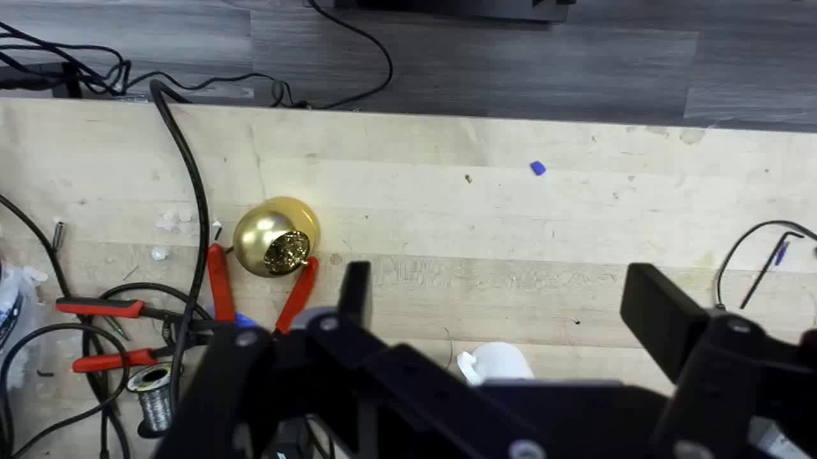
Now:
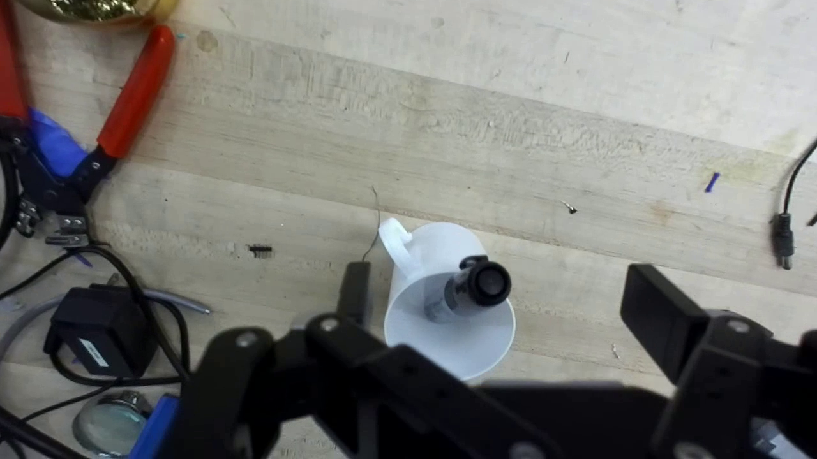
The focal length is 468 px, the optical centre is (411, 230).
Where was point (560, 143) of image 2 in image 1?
[560, 282]
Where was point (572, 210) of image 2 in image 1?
[577, 322]
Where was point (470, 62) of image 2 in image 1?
[494, 246]
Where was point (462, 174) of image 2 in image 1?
[500, 310]
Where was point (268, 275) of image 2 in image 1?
hidden
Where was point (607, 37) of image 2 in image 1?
[576, 219]
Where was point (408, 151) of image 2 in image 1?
[464, 302]
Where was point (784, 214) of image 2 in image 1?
[720, 305]
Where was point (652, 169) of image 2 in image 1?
hidden
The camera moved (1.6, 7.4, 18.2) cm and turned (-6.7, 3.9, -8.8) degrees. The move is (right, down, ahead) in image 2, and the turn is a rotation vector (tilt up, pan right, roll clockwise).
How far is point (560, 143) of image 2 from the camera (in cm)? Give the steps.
Same point in image 1: (560, 282)
Lens distortion: small
Corrected for the turn = (560, 282) rotated by (6.7, -3.9, 8.8) degrees = (519, 246)
Shift in y = 246 - 143 = 103 px
Pixels from centre = 246 - 230 = 16 px
Depth = (focal length * move down - pixels from centre * move ahead) / shift = (468 * 7.4 - 16 * 18.2) / 103 = (3463.2 - 291.2) / 103 = 3172 / 103 = 30.8 cm
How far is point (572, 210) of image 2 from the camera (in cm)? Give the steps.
Same point in image 1: (577, 322)
Lens distortion: small
Corrected for the turn = (577, 322) rotated by (6.7, -3.9, 8.8) degrees = (528, 286)
Shift in y = 286 - 210 = 76 px
Pixels from centre = 286 - 230 = 56 px
Depth = (focal length * move down - pixels from centre * move ahead) / shift = (468 * 7.4 - 56 * 18.2) / 76 = (3463.2 - 1019.2) / 76 = 2444 / 76 = 32.2 cm
